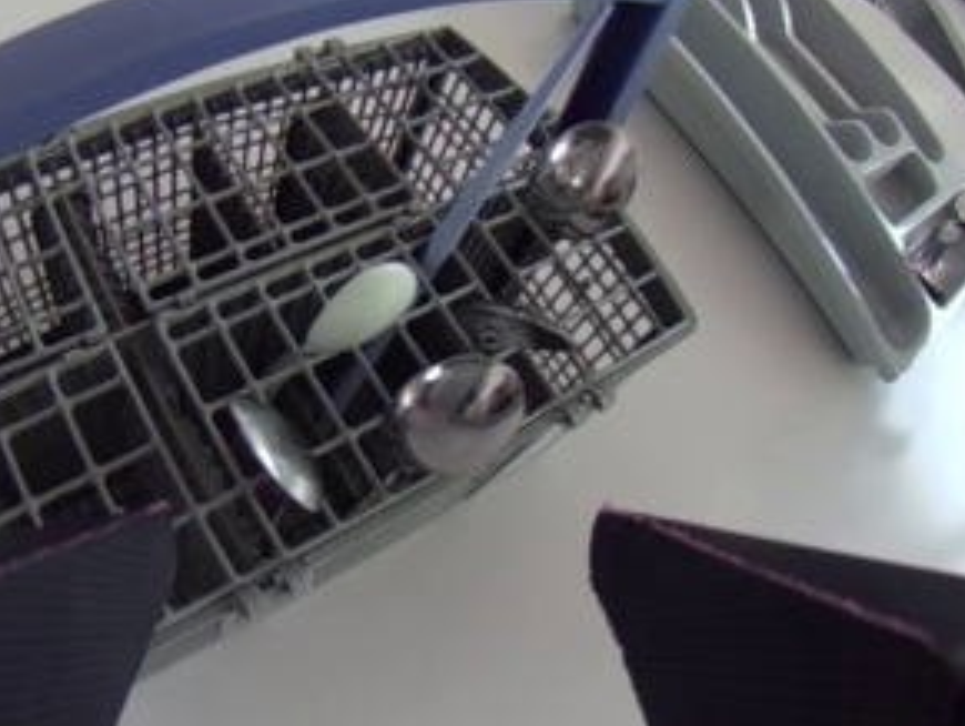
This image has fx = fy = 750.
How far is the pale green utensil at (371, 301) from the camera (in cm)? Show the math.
Real size ≈ 3.0 cm
Edges: (315, 358), (410, 263)
Size in the image = √((410 − 315)² + (358 − 263)²) = 134 px
Depth = focal length × real size ÷ size in the image = 750 × 3.0 ÷ 134 = 16.8 cm
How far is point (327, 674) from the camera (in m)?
0.266
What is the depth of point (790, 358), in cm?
39.5
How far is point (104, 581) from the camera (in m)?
0.082
